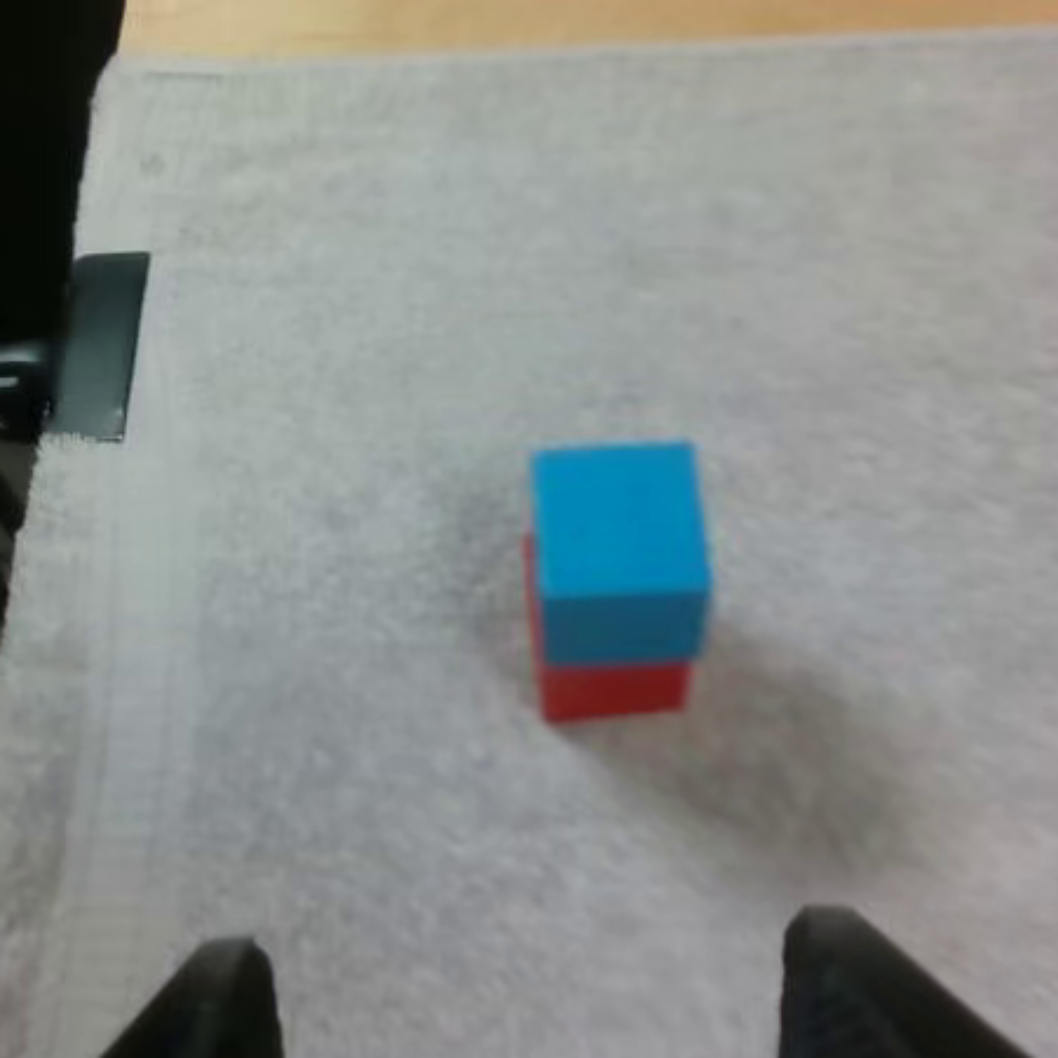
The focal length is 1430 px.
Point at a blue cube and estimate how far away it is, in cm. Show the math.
Pixel: (622, 547)
Endpoints: (616, 447), (628, 663)
Span in pixels = √((628 − 616)² + (663 − 447)²) = 216 px
Real span ≈ 5.2 cm
Distance from the camera = focal length × real span ÷ span in pixels = 1430 × 5.2 ÷ 216 = 34.4 cm
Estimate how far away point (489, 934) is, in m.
0.36
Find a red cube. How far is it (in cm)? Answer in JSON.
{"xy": [618, 686], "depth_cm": 36.1}
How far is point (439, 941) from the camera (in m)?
0.36
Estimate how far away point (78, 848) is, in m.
0.37
